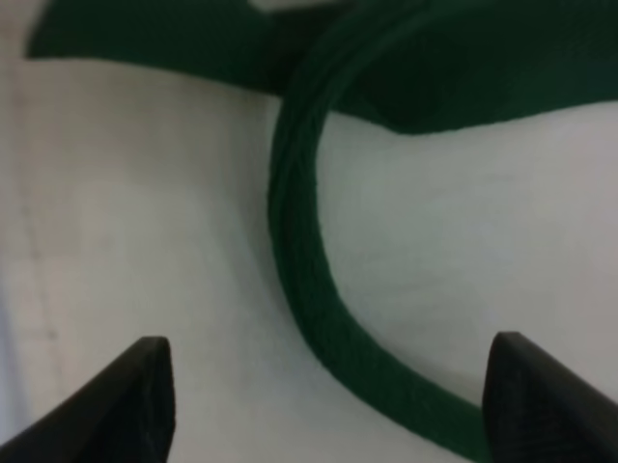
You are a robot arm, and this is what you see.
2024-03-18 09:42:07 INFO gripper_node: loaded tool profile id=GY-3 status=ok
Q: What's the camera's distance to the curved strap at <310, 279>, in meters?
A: Approx. 0.188 m.
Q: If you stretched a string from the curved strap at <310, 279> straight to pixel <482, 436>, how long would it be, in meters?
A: Approx. 0.079 m.
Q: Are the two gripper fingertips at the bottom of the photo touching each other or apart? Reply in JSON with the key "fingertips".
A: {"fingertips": "apart"}
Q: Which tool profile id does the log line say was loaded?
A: The loaded tool profile id is GY-3.
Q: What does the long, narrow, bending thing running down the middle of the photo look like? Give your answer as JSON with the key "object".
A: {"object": "a strap or handle"}
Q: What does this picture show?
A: A blurry close-up shows a dark green strap-like loop and a wider dark green piece on a pale surface, with two dark gripper fingertips at the bottom corners.
